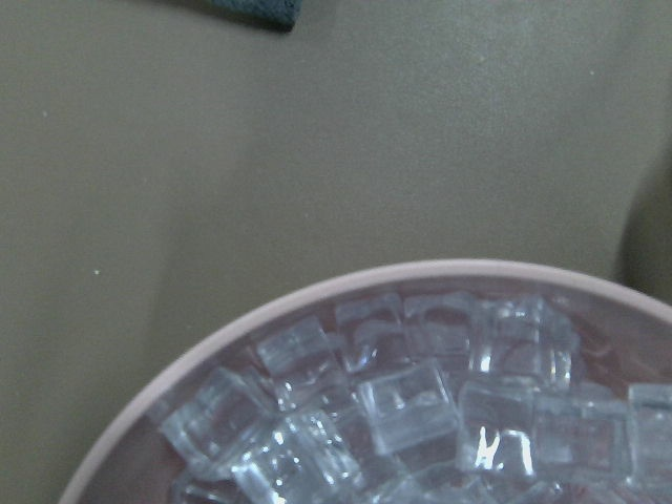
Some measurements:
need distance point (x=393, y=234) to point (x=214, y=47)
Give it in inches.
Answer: Somewhere around 4.2 inches.
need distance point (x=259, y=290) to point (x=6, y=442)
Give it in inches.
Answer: Somewhere around 4.9 inches.
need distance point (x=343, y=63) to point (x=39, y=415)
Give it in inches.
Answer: Somewhere around 7.7 inches.
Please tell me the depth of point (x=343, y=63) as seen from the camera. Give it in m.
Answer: It's roughly 0.202 meters from the lens.
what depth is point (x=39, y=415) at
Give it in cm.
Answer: It's about 20.5 centimeters away.
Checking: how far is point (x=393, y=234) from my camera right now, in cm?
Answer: Around 20.4 centimeters.
